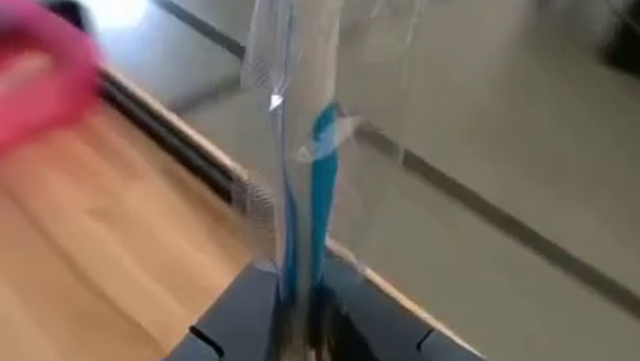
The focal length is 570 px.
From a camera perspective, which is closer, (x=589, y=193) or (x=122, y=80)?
(x=122, y=80)

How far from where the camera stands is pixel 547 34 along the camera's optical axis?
2709 mm

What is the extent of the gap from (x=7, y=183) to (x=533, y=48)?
249.6cm

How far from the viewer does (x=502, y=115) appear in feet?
7.247

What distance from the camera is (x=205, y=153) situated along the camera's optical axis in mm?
521

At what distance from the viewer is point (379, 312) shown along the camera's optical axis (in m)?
0.082

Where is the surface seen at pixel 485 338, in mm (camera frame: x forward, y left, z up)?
(1489, -407, -397)

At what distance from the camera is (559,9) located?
2.900m

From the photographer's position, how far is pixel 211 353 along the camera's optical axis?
6.8 centimetres

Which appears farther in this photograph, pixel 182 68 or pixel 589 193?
pixel 182 68

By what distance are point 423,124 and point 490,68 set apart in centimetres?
53.7

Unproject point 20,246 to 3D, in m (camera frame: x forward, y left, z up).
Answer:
(0.429, 0.238, -0.052)

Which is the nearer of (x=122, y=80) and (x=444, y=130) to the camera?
(x=122, y=80)

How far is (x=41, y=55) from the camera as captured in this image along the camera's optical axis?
58.5 centimetres

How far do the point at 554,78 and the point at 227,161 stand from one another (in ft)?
7.248

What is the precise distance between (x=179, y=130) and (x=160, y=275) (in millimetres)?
160

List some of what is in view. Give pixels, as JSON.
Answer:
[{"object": "handle", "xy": [299, 255]}, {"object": "wrapped blue-and-white toothbrush", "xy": [308, 89]}]

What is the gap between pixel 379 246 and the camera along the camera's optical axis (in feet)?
5.419
